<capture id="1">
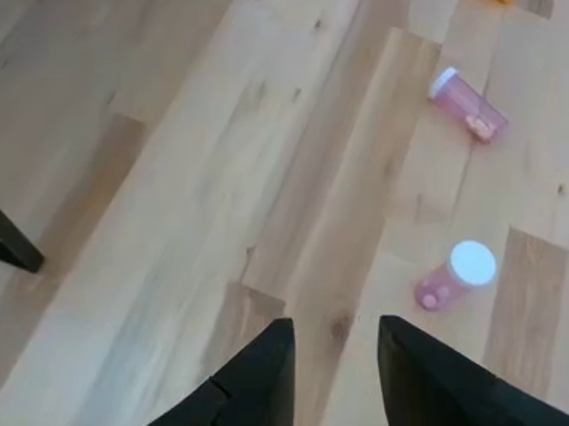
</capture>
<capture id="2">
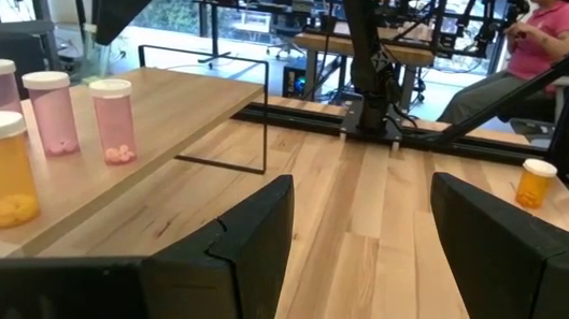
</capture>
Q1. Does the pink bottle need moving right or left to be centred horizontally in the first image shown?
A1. Left

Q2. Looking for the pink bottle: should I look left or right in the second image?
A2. Left

